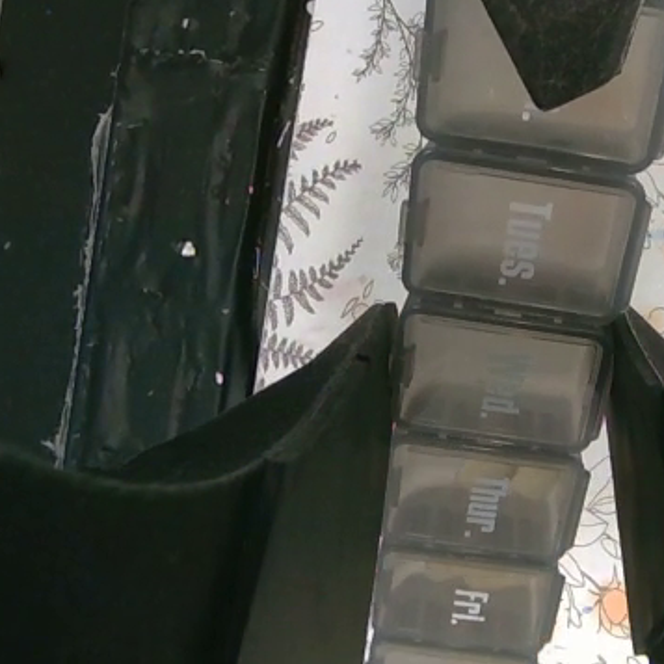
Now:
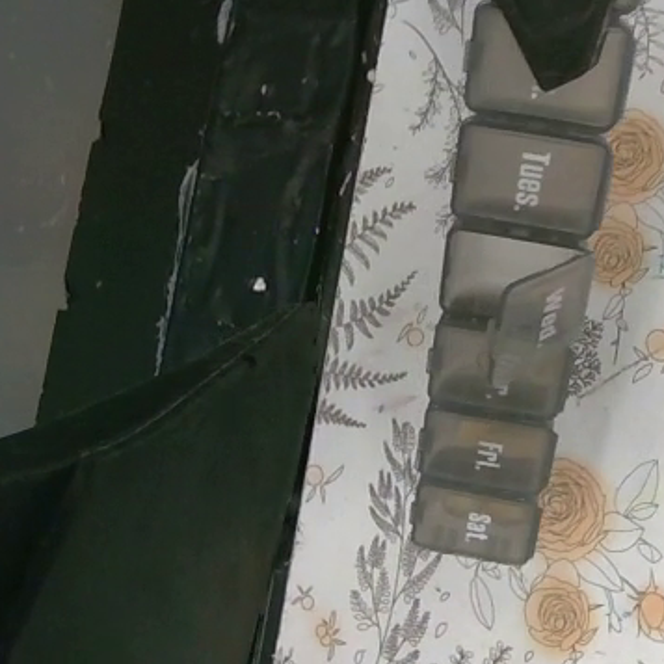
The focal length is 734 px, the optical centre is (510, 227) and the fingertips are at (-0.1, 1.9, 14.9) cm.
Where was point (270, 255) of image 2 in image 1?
[199, 217]
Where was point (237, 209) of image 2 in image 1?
[160, 162]
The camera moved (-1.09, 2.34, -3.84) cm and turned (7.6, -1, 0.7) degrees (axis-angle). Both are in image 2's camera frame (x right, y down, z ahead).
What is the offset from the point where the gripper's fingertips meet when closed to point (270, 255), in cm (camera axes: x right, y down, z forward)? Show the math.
Same point in image 1: (199, 217)
Lens distortion: small
With the camera's turn undone = (199, 217) rotated by (-7.6, 1, -0.7) degrees = (212, 318)
Parallax in y = 318 - 255 = 63 px
Pixels from centre = 318 - 227 = 91 px
Depth = (focal length · move down - pixels from centre · move ahead) / parallax = (734 · 2.34 - 91 · (-3.84)) / 63 = (1717.56 - (-349.44)) / 63 = 2067 / 63 = 32.8 cm
Right of the camera = (x - centre x) · depth / focal length = (270 - 510) · 32.8 / 734 = -10.7 cm
Down from the camera = (y - centre y) · depth / focal length = (255 - 227) · 32.8 / 734 = 1.3 cm
Offset = (right, down, depth) - fingertips = (-10.7, 1.3, 32.8) - (-0.1, 1.9, 14.9) = (-10.6, -0.6, 17.9) cm
Would the fingertips close on that exact spot? no
